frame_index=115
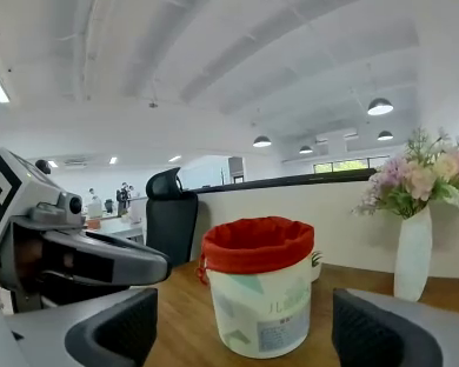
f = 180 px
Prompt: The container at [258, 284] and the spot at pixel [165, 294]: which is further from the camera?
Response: spot at pixel [165, 294]

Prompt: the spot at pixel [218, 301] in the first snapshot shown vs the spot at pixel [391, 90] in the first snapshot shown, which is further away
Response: spot at pixel [391, 90] in the first snapshot shown

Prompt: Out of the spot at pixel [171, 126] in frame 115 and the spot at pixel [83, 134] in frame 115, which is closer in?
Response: spot at pixel [83, 134] in frame 115

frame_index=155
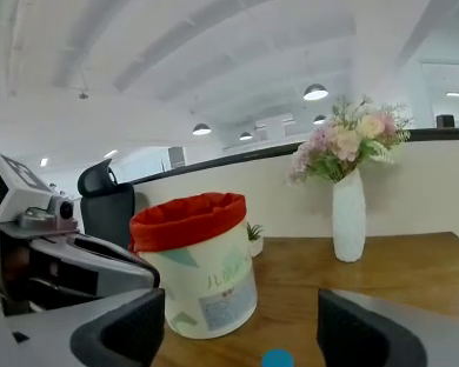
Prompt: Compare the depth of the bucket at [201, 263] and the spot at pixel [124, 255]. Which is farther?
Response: bucket at [201, 263]

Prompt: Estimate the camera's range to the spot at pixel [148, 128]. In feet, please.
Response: 15.8

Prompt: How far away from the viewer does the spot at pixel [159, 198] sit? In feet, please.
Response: 2.6

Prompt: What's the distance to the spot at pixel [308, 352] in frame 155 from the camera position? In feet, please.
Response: 0.5

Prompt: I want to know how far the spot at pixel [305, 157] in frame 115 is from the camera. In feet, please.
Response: 19.7

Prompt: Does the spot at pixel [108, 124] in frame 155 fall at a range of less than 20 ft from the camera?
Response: yes

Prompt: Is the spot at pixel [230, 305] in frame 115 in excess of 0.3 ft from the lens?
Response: yes

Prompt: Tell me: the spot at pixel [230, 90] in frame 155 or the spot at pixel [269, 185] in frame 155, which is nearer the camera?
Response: spot at pixel [269, 185] in frame 155

